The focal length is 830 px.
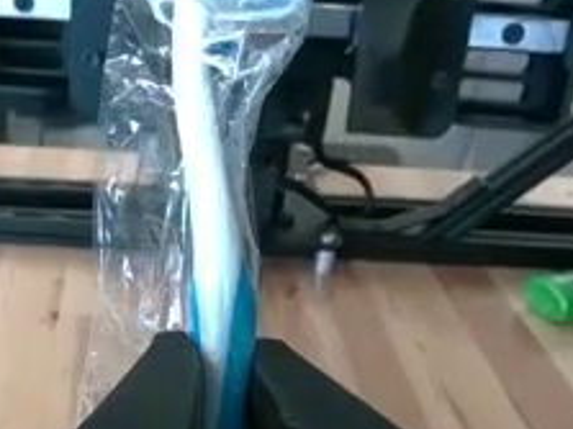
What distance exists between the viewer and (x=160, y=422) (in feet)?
0.256

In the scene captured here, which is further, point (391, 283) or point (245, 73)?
point (391, 283)

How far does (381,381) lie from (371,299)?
97mm

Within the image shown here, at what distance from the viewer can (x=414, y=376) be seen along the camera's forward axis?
0.517 m

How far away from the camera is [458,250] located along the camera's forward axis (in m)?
0.654

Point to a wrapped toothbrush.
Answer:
[222,86]

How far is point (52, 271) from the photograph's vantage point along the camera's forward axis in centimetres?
55.9

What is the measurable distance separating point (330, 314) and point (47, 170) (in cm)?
27.6

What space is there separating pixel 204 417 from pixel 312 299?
0.495 meters

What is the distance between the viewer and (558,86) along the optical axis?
26.4 cm

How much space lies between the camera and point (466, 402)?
1.646 feet

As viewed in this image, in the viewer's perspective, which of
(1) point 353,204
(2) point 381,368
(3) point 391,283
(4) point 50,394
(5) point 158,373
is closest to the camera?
(5) point 158,373

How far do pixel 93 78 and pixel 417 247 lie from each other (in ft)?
1.450

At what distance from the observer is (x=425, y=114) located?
238 mm

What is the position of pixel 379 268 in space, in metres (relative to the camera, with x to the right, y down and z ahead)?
(0.065, 0.041, 0.636)

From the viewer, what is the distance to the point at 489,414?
49.5 cm

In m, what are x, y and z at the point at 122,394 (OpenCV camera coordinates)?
(-0.017, 0.019, 0.085)

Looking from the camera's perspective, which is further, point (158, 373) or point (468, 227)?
point (468, 227)
